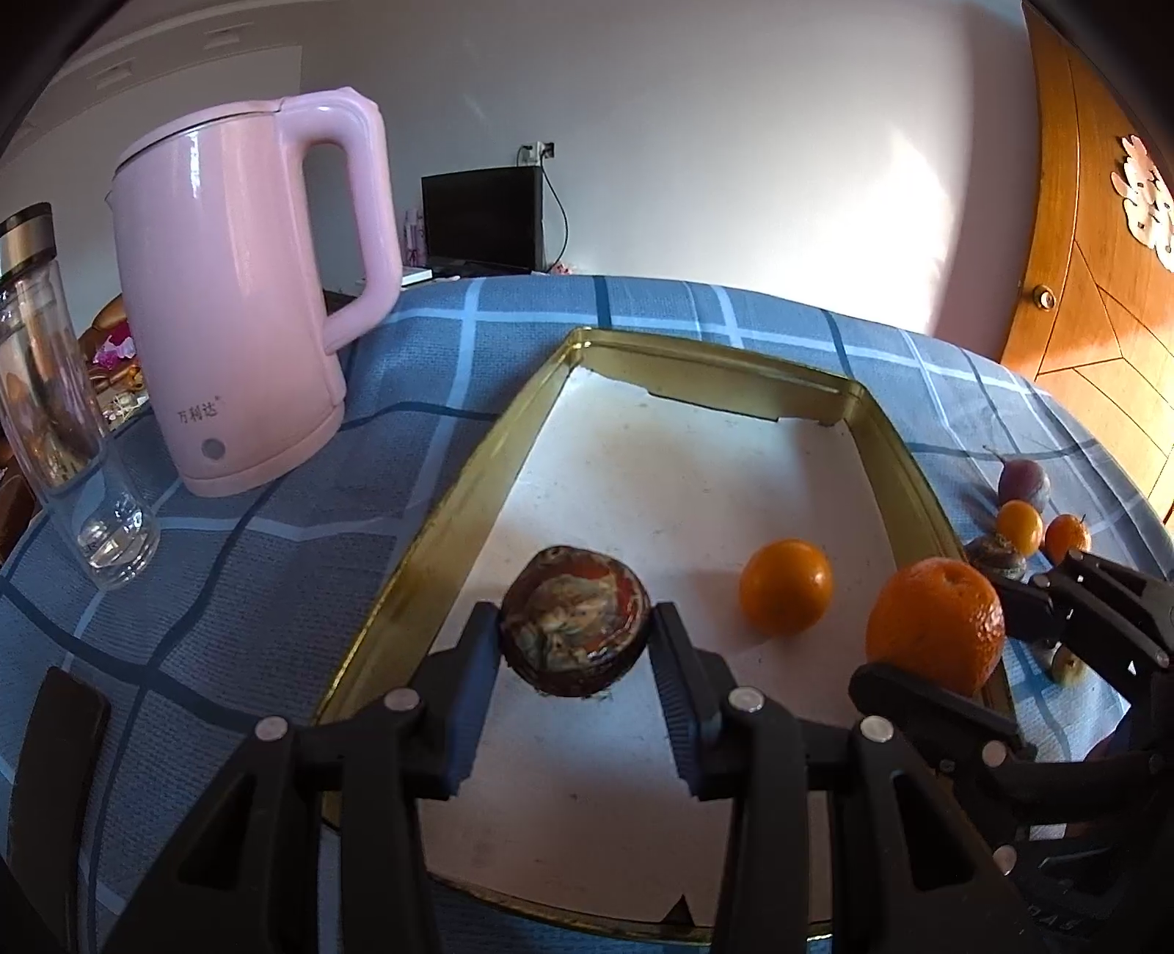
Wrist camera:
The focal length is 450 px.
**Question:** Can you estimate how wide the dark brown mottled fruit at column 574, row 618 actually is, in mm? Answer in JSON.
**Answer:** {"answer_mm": 37}

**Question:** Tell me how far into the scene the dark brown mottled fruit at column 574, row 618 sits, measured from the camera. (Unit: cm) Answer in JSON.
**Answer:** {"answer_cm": 10.4}

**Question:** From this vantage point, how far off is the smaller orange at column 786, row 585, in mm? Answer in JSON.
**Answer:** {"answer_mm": 139}

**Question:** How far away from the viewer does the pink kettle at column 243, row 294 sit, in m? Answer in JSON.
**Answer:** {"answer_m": 0.170}

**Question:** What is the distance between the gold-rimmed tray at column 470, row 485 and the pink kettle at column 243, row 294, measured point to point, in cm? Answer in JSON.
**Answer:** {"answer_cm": 17.3}

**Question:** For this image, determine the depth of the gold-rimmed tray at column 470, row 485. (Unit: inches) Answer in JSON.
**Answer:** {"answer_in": 6.3}

